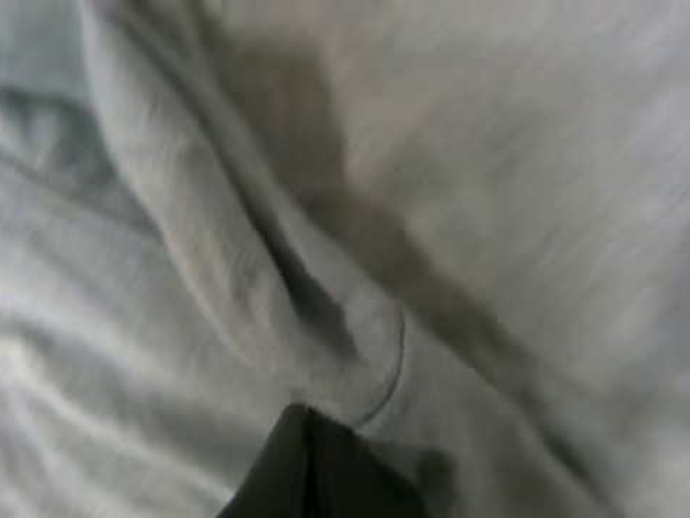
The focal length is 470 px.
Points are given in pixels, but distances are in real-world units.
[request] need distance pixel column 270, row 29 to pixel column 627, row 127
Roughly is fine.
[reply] Approximately 0.08 m.
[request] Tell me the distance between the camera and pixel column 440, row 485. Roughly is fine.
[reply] Approximately 0.10 m.
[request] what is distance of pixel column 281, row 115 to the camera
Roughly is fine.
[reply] Approximately 0.11 m.
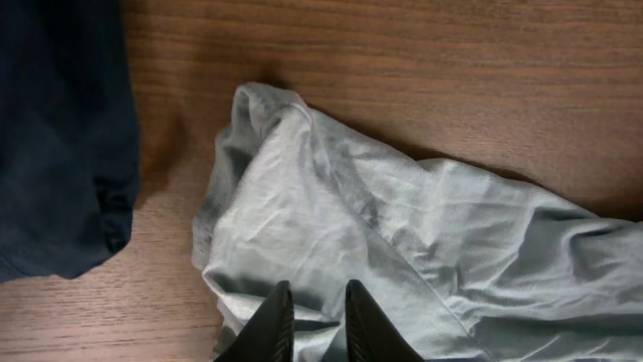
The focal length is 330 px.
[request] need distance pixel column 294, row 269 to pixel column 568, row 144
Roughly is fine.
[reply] Approximately 0.17 m.
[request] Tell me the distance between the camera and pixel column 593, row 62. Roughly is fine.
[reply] Approximately 0.17 m.
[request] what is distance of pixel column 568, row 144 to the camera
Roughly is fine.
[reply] Approximately 0.19 m.
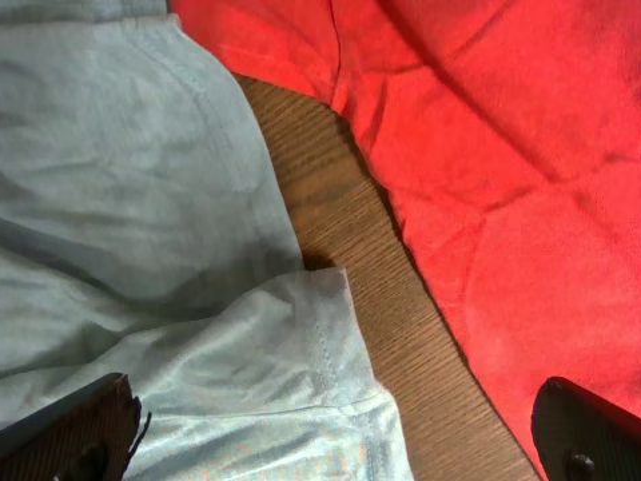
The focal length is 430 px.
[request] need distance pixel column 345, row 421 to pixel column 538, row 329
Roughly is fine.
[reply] Approximately 0.09 m.
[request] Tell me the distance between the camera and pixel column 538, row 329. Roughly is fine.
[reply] Approximately 0.18 m.
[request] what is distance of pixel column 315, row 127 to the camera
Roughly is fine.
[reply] Approximately 0.19 m.
